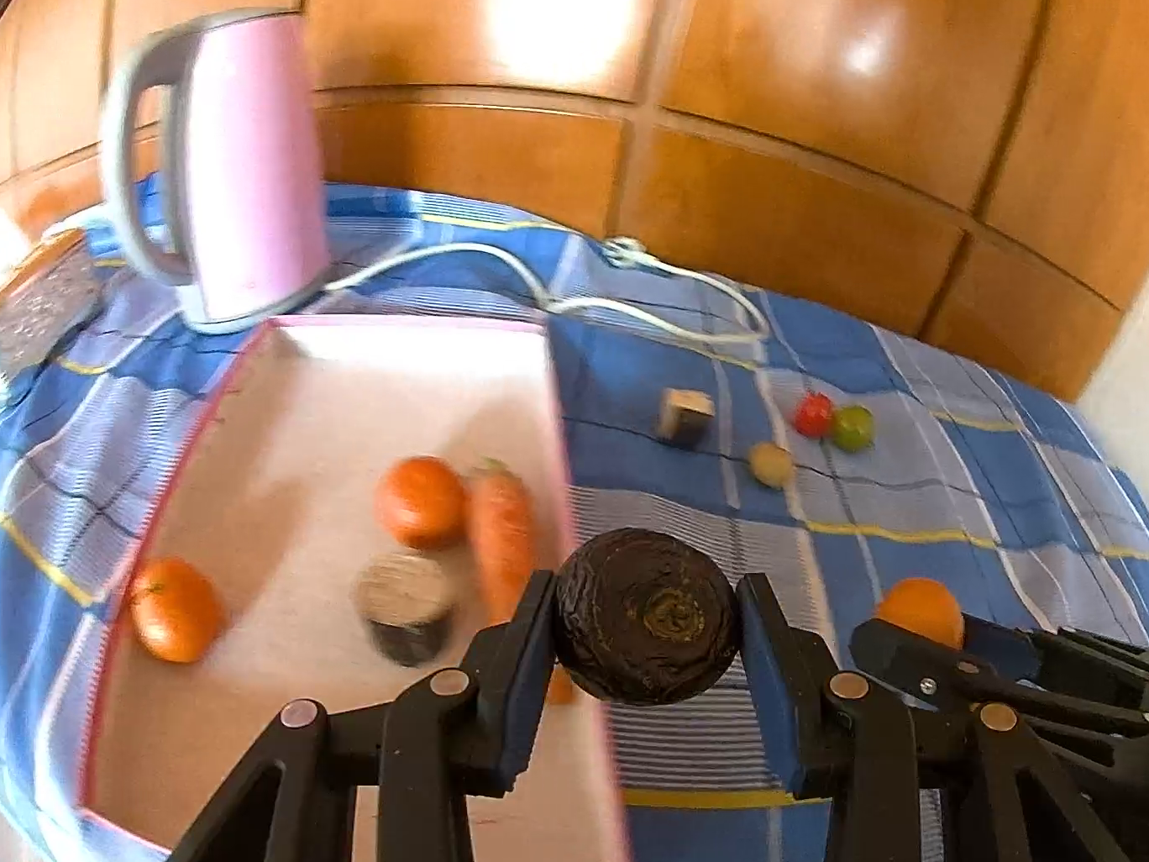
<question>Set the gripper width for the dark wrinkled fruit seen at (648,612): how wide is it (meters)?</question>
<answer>0.039 m</answer>
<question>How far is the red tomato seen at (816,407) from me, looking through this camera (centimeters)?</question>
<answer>34.1 cm</answer>
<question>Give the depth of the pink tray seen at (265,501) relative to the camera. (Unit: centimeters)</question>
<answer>19.8 cm</answer>
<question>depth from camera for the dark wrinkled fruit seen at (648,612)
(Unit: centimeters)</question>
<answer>10.4 cm</answer>
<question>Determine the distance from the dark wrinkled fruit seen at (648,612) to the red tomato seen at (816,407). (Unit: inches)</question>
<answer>10.7 in</answer>
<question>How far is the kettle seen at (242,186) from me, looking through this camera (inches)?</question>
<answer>9.3 in</answer>
